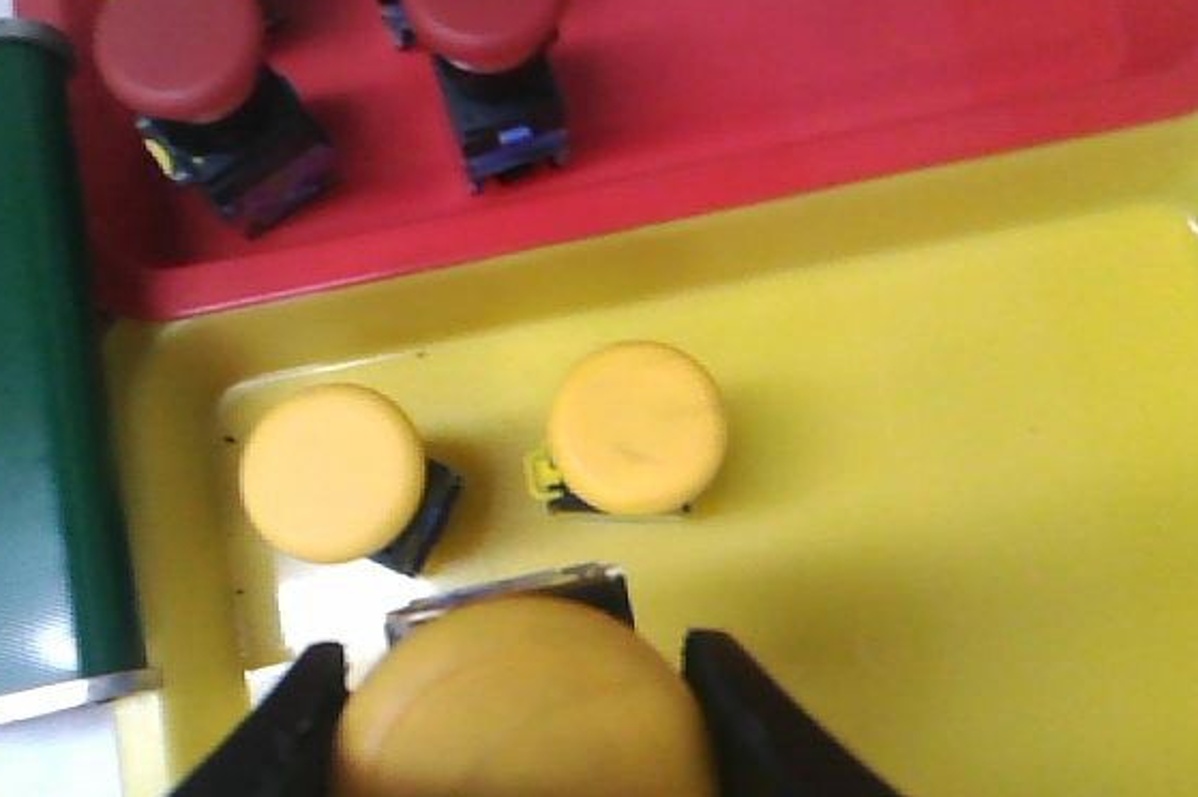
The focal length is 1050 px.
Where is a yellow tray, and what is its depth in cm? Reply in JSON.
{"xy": [950, 525], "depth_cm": 28.7}
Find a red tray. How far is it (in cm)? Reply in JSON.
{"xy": [736, 71], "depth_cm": 31.2}
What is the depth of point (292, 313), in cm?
27.7
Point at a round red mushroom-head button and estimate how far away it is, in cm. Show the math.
Location: (178, 37)
Endpoints: (95, 40), (262, 40)
Span in the image = 262 - 95 = 167 px
Real span ~ 3.7 cm
Depth = focal length * real span / span in the image = 1050 * 3.7 / 167 = 23.3 cm
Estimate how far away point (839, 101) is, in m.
0.309
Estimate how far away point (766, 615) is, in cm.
28.3
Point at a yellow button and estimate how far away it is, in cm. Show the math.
Location: (335, 457)
Endpoints: (241, 473), (423, 473)
Span in the image = 423 - 241 = 182 px
Real span ~ 3.8 cm
Depth = focal length * real span / span in the image = 1050 * 3.8 / 182 = 21.9 cm
